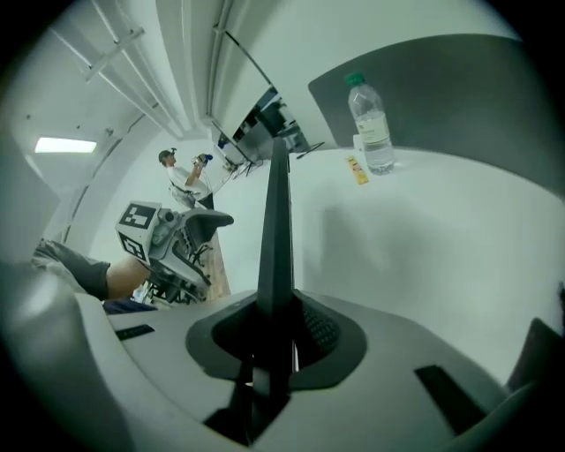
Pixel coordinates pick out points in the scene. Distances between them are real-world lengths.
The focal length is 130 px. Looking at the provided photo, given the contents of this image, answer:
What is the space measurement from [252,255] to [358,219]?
0.924 ft

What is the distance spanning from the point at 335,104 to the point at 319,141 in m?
0.589

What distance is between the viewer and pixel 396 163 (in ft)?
0.824

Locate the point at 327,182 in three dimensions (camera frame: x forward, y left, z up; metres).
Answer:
(0.370, -0.130, 0.120)

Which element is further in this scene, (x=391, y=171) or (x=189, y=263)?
(x=391, y=171)

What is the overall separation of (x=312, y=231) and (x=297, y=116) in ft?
2.899

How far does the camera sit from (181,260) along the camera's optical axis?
172 millimetres

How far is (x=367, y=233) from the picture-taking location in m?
0.213

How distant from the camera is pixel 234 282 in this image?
33.5 centimetres

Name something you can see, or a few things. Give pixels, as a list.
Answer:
- keyboard (275, 239)

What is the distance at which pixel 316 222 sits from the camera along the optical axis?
303 mm

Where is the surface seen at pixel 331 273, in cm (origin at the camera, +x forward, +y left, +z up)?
(21.0, -8.2, -8.4)

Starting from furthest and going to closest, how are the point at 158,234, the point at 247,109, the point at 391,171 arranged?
the point at 247,109, the point at 391,171, the point at 158,234

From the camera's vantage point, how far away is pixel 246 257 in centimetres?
37.2

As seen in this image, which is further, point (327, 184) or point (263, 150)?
point (263, 150)

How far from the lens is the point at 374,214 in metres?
0.224

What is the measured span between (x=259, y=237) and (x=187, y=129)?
3455 millimetres

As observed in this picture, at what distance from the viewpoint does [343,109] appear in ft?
0.941
